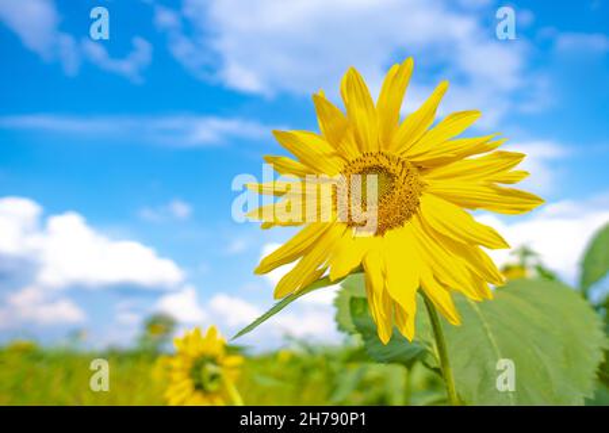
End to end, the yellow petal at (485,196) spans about three inches.
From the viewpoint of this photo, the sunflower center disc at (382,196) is twenty-three inches away.
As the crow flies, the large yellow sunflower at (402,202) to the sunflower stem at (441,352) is four inches.
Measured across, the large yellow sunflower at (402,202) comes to six inches.
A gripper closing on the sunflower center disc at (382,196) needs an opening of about two inches.
